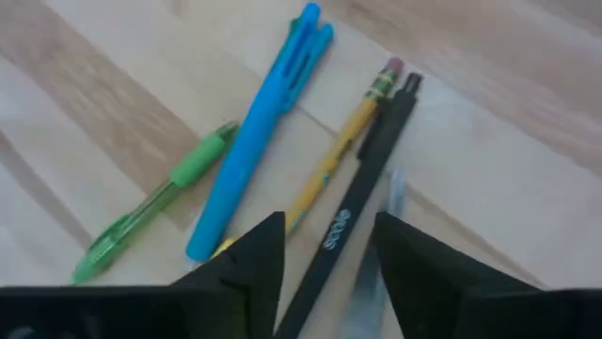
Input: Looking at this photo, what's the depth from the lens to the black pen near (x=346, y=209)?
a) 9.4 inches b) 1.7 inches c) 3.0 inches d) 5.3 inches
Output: d)
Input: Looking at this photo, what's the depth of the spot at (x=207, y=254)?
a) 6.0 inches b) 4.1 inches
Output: a)
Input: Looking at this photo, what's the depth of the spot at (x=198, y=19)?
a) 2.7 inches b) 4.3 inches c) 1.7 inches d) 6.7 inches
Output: d)
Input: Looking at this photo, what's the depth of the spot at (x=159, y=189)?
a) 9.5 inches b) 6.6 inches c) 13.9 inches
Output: b)
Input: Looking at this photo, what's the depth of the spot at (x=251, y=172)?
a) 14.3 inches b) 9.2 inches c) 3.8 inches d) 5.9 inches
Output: d)
